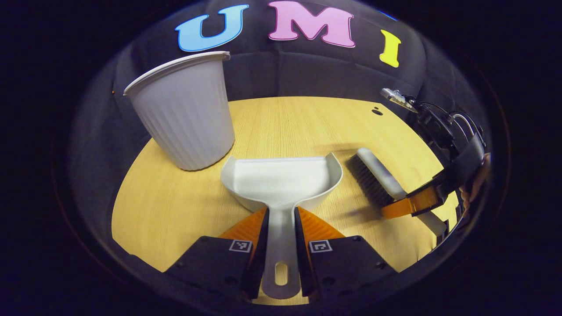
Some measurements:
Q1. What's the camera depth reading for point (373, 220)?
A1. Roughly 0.175 m from the viewpoint.

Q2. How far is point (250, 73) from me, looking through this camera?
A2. 0.478 m from the camera.

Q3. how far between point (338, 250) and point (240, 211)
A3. 0.172 m or so.

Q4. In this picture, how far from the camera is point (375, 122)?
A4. Roughly 0.410 m from the viewpoint.

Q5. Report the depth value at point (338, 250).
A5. Estimated at 0.063 m.

